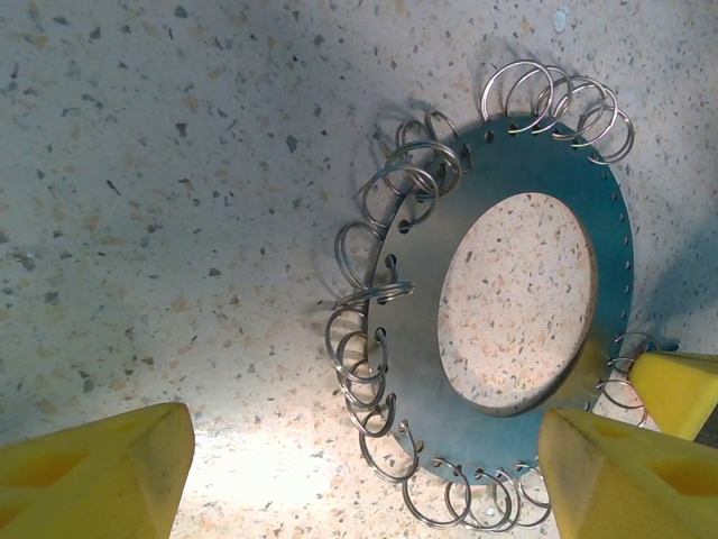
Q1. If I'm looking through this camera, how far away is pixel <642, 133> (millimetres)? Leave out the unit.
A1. 193

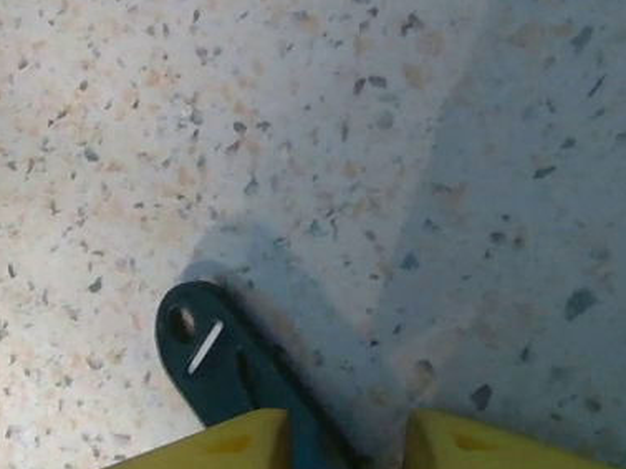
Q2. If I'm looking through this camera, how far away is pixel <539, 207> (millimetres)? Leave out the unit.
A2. 82

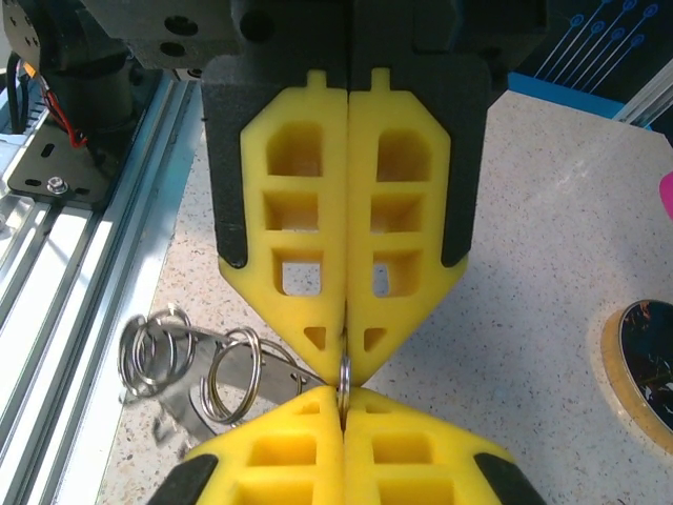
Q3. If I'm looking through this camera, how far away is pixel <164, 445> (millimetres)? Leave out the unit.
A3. 255

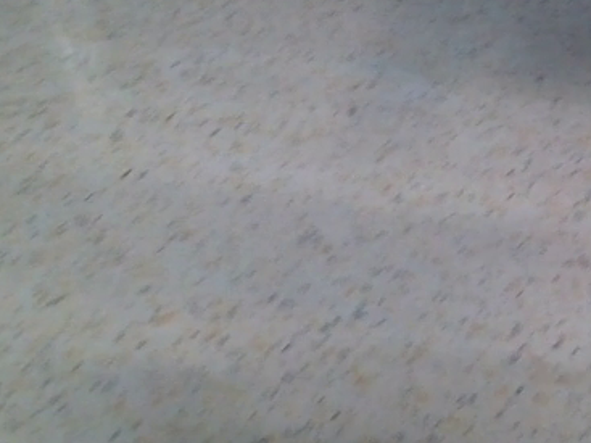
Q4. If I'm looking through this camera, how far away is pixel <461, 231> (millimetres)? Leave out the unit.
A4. 235

